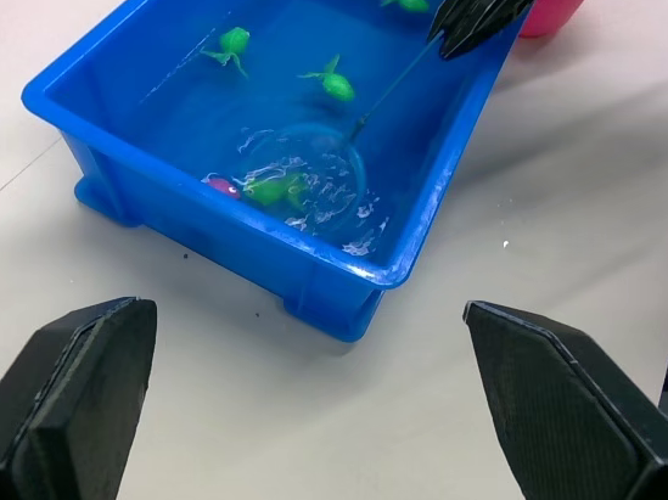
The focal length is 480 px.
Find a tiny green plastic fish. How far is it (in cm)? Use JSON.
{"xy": [234, 41], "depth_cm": 30.0}
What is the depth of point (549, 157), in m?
0.33
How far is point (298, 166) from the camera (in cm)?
27.9
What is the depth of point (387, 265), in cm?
19.2
